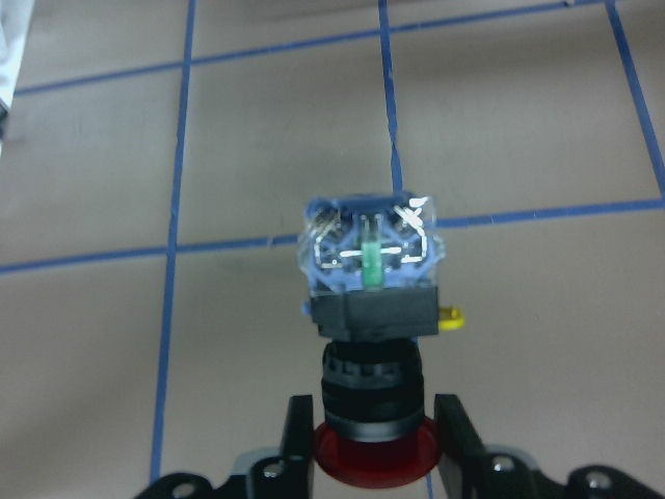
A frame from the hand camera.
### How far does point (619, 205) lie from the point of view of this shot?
Close to 43.9 cm.

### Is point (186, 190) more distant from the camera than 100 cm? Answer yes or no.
No.

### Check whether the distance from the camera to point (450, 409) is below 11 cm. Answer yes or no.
No.

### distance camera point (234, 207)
The depth is 50.6 cm.

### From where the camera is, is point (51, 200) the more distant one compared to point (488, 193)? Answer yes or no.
Yes.

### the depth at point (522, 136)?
Its depth is about 47.8 cm.

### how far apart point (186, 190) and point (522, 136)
35.4 cm or so.

